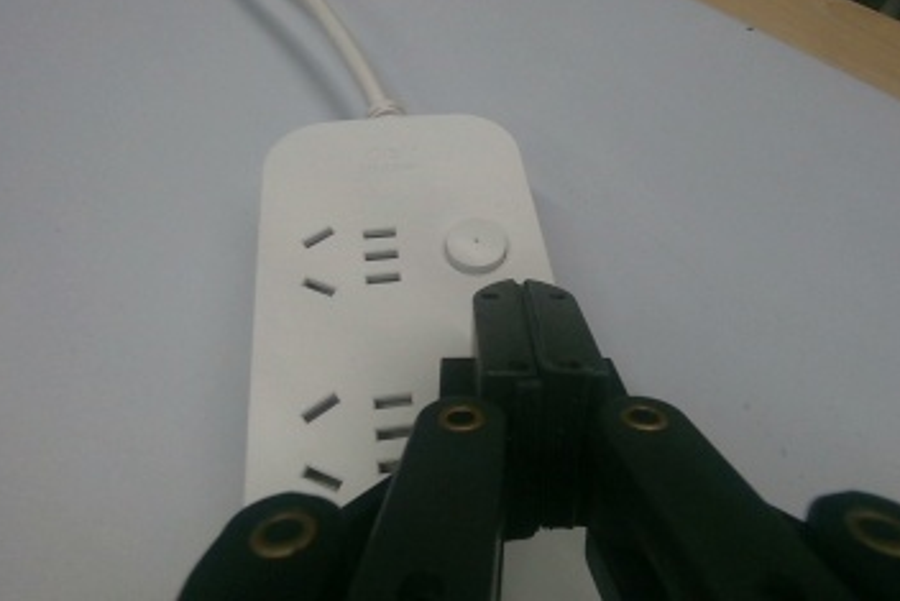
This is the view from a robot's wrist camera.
The power strip at column 392, row 308 needs to end up where the round button at column 479, row 246 is; how far left/right, up/down and forward/back should it go by the camera's axes?
1.9 cm to the right, 1.4 cm up, 0.8 cm forward.
Is the round button less wide than 3 cm? Return a boolean.
True
